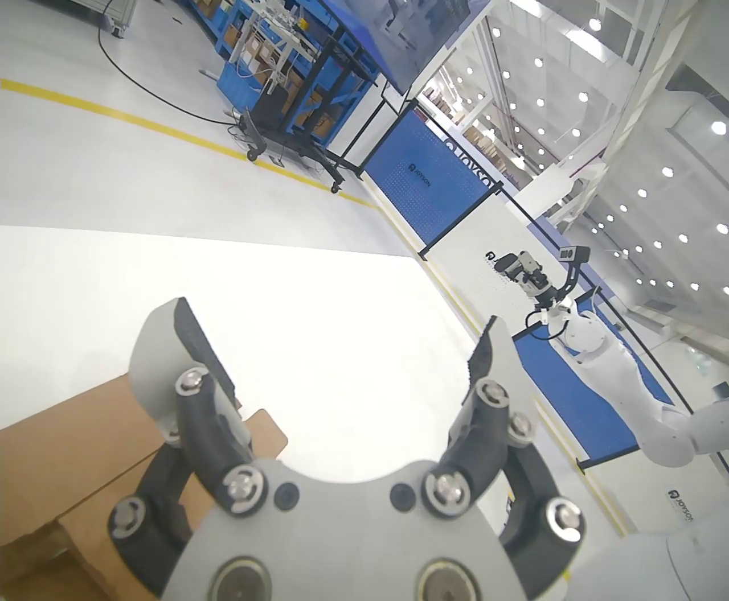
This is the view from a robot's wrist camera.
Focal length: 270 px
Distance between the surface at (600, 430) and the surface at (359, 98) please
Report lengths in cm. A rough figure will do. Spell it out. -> Four hundred thirty-eight centimetres
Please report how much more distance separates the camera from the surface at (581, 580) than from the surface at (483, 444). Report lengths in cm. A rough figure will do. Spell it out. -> Thirty-three centimetres
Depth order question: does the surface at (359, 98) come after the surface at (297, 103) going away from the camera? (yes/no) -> Yes
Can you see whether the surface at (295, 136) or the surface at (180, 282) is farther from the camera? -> The surface at (295, 136)
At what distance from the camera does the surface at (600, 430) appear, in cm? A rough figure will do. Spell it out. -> Two hundred sixty-nine centimetres
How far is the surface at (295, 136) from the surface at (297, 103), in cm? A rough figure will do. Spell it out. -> Thirty centimetres
